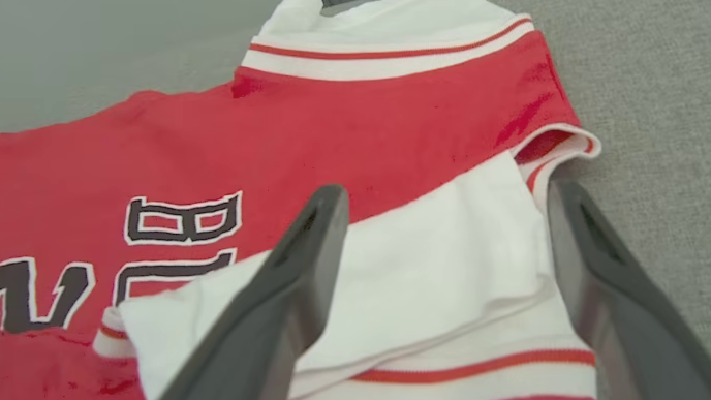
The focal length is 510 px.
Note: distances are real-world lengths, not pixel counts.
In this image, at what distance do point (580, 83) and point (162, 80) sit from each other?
270 mm

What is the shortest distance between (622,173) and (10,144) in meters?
0.370

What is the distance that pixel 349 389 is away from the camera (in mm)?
160

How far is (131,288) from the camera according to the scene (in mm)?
227

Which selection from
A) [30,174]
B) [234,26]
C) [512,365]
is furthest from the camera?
[234,26]

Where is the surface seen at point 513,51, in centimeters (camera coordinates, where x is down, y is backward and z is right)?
(-6.6, -21.4, 7.0)

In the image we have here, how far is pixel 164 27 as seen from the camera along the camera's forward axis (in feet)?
2.443

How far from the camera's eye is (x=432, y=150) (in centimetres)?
20.2

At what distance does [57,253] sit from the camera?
264 millimetres

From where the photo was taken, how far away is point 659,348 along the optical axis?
6.7 cm

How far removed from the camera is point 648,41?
0.657 feet

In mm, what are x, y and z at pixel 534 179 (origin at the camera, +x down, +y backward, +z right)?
(-7, -165, 61)

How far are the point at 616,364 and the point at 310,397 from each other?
4.43 inches

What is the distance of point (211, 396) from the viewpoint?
69 mm

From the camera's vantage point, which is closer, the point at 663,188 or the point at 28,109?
the point at 663,188

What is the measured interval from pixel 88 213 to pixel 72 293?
4.9 centimetres

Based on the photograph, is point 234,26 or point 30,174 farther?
point 234,26

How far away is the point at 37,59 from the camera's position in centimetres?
82.0

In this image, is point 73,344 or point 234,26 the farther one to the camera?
point 234,26

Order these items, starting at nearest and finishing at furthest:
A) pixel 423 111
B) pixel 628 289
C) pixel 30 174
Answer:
pixel 628 289, pixel 423 111, pixel 30 174

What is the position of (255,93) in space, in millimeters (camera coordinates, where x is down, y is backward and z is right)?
(-57, -277, -52)

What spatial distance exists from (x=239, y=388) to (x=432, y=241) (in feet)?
0.343

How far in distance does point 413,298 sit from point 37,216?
0.228m
